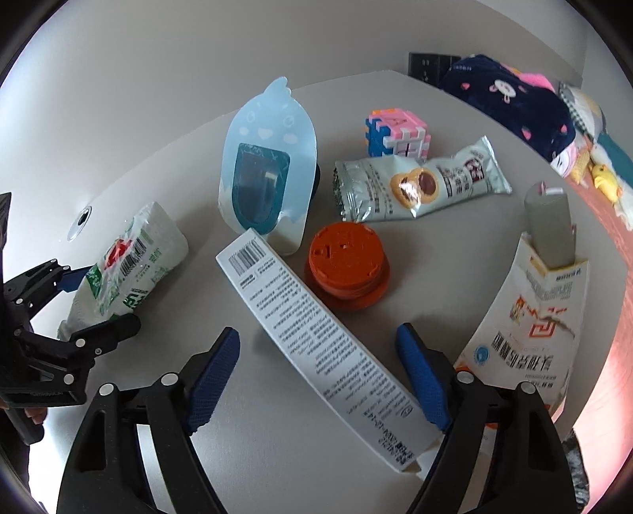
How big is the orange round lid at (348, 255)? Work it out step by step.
Physical size ~ 4.4 cm
Edges: (342, 310), (353, 222)
Size in pixels = sqrt((353 - 342)**2 + (310 - 222)**2) = 89 px
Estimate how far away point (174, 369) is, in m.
0.122
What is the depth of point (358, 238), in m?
0.113
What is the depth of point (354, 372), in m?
0.090
